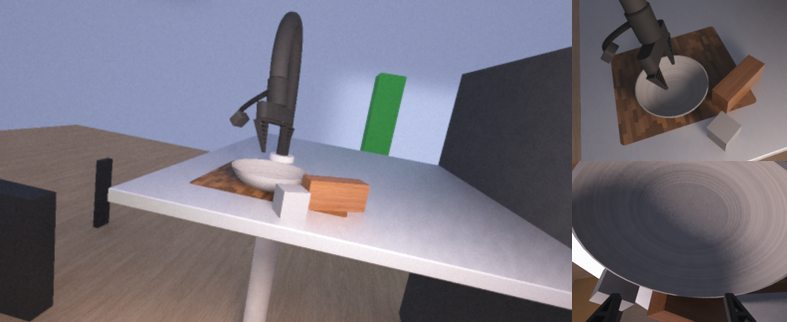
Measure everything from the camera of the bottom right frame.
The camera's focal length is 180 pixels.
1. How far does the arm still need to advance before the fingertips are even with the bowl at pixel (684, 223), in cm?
Approx. 8.1 cm.
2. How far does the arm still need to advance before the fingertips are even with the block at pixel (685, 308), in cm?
Approx. 5.9 cm.
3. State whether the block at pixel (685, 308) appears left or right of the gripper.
Right.
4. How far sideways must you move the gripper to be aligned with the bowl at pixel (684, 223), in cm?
Right: 1.1 cm.
